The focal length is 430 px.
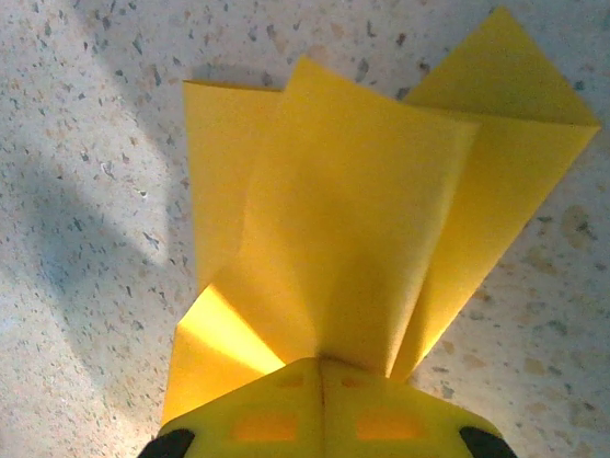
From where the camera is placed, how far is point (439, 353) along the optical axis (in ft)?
0.245

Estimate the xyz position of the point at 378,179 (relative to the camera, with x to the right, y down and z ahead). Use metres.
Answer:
(0.012, -0.008, 0.067)

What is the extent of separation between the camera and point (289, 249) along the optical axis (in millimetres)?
84

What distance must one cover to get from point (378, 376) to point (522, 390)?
2.5 centimetres

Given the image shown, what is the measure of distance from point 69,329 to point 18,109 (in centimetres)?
8.5

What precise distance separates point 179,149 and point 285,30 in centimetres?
4.0

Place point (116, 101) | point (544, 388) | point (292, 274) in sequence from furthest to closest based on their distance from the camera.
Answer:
point (116, 101), point (292, 274), point (544, 388)

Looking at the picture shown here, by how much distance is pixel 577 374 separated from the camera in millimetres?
62

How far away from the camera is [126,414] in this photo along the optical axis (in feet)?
0.540

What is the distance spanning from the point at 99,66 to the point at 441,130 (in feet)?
0.300

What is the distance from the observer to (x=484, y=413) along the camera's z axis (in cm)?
7.3

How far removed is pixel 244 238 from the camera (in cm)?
9.1

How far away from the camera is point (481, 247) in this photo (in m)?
0.063

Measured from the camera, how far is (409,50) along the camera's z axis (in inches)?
2.45

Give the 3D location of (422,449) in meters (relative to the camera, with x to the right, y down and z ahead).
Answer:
(0.016, 0.030, 0.058)

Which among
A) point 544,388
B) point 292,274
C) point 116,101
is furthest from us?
point 116,101

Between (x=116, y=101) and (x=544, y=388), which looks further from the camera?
(x=116, y=101)

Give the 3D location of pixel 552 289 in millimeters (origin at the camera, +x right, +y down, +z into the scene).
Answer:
(36, 9, 60)

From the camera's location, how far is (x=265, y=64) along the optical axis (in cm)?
7.9

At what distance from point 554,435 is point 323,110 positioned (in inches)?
2.53

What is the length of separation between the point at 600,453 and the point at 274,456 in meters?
0.049

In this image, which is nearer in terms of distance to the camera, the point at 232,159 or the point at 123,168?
the point at 232,159

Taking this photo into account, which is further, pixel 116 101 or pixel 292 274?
pixel 116 101
